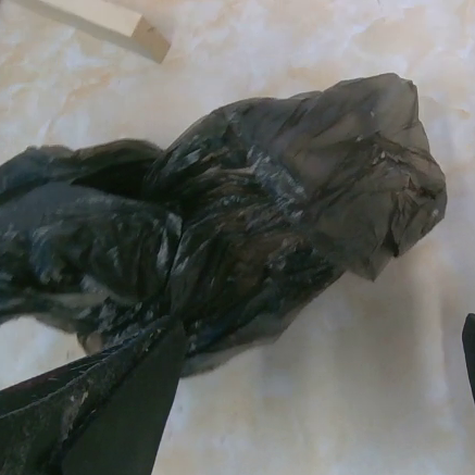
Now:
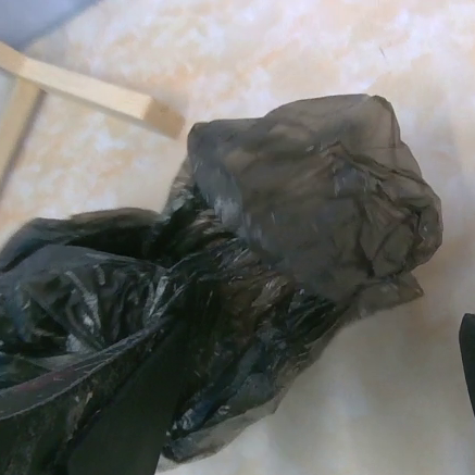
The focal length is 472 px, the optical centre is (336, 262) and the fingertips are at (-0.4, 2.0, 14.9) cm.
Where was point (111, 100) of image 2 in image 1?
[92, 13]
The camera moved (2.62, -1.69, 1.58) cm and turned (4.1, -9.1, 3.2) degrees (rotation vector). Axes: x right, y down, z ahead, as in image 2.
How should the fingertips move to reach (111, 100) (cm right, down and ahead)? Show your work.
In image 1: (92, 13)
Lens distortion: small
Without the rotation = (92, 13) rotated by (-4.1, 9.1, -3.2) degrees = (175, 80)
Parallax in x = 175 - 111 = 64 px
Pixels from centre = 175 - 336 = -161 px
Depth = (focal length × move right - pixels from centre × move ahead) / parallax = (472 × 2.62 - (-161) × 1.58) / 64 = (1236.64 - (-254.38)) / 64 = 1491.02 / 64 = 23.3 cm
Right of the camera = (x - centre x) × depth / focal length = (111 - 336) × 23.3 / 472 = -11.1 cm
Down from the camera = (y - centre y) × depth / focal length = (100 - 262) × 23.3 / 472 = -8.0 cm
Offset = (right, down, depth) - fingertips = (-11.1, -8.0, 23.3) - (-0.4, 2.0, 14.9) = (-10.7, -10.0, 8.4) cm
Between the fingers? no
